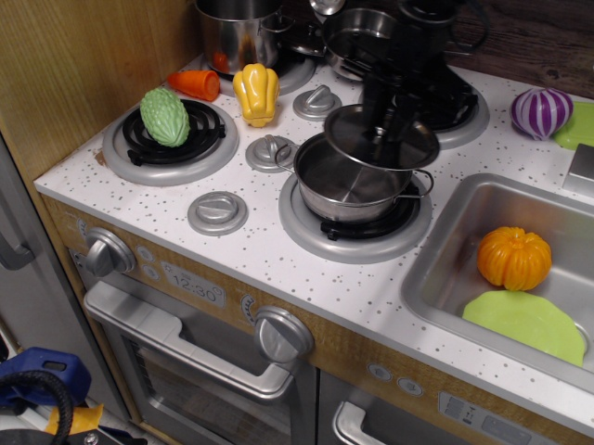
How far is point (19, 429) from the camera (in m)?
0.270
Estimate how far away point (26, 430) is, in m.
0.270
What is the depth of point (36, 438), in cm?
26.7
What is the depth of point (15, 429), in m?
0.270
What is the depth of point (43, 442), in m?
0.266
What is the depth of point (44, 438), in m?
0.267
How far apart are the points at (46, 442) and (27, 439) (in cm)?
1.0
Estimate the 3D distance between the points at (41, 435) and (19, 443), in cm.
1.0
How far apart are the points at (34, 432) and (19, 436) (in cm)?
0.7
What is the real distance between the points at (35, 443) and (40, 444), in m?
0.002
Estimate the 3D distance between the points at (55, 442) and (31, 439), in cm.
1.2
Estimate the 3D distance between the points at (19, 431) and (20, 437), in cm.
0.3
